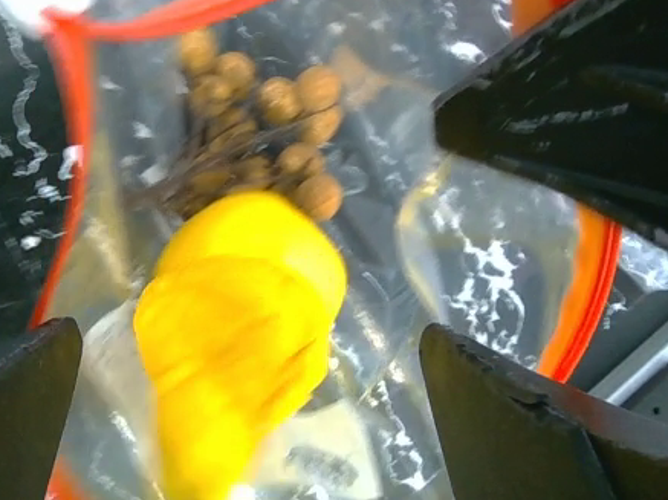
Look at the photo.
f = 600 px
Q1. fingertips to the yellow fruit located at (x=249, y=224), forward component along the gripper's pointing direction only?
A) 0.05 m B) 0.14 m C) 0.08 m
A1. C)

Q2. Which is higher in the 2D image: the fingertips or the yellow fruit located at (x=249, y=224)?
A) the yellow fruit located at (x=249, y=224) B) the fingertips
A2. A)

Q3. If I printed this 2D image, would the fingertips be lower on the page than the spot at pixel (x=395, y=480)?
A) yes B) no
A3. B)

